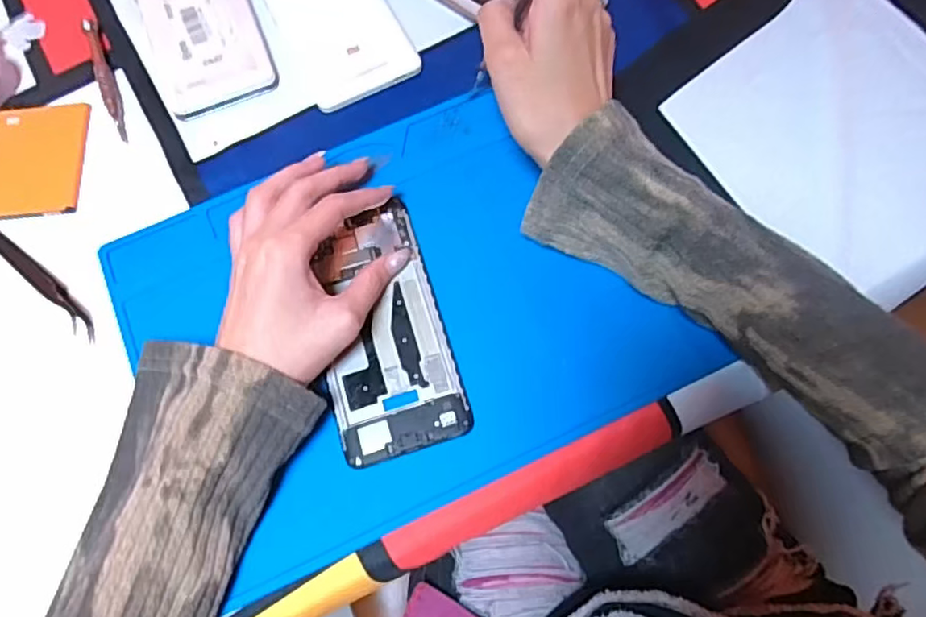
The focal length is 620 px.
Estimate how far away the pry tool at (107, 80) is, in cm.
42.0
